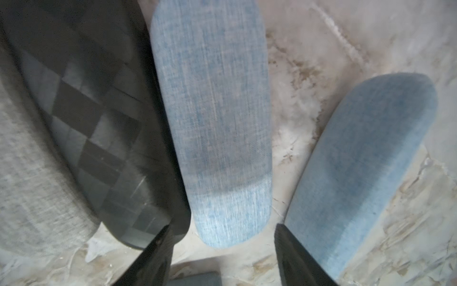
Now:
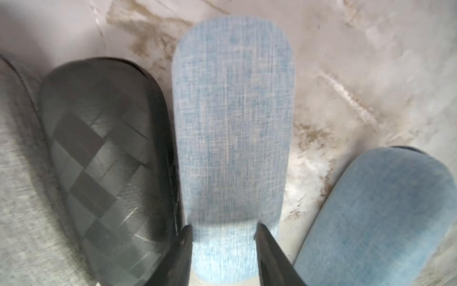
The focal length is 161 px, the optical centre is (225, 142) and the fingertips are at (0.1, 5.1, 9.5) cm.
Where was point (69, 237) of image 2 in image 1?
[59, 160]
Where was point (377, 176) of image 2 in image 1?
[366, 100]
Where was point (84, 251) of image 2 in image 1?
[80, 182]
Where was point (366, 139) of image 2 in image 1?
[353, 79]
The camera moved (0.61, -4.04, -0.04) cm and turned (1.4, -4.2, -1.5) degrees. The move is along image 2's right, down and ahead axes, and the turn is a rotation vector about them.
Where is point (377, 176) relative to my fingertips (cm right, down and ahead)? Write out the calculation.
Match in image 1: (366, 100)
Lens distortion: small, but non-square pixels can throw off triangulation
Depth ≈ 10.0 cm
Right of the camera = (x − centre x) × depth ÷ focal length = (377 − 225) × 10.0 ÷ 161 = 9.4 cm
Down from the camera = (y − centre y) × depth ÷ focal length = (176 − 142) × 10.0 ÷ 161 = 2.1 cm
Offset = (right, down, depth) − fingertips = (9.4, 2.1, 10.0) − (0.1, 5.1, 9.5) = (9.3, -3.0, 0.5) cm
Is that point where the fingertips would close? no
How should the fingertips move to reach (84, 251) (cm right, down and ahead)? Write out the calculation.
Match in image 1: (80, 182)
Lens distortion: small
Without the rotation = (80, 182) rotated by (-1.4, 4.2, 1.5) degrees = (98, 180)
Parallax in y = 180 − 251 = -71 px
Pixels from centre = 180 − 142 = 38 px
Depth = (focal length × move down − pixels from centre × move ahead) ÷ parallax = (161 × (-4.04) − 38 × (-0.04)) ÷ (-71) = (-650.44 − (-1.52)) ÷ (-71) = -648.92 ÷ (-71) = 9.1 cm
Right of the camera ≈ -8.0 cm
Down from the camera ≈ 5.8 cm
Offset = (right, down, depth) − fingertips = (-8.0, 5.8, 9.1) − (0.1, 5.1, 9.5) = (-8.1, 0.7, -0.4) cm
Is that point where the fingertips would close? no
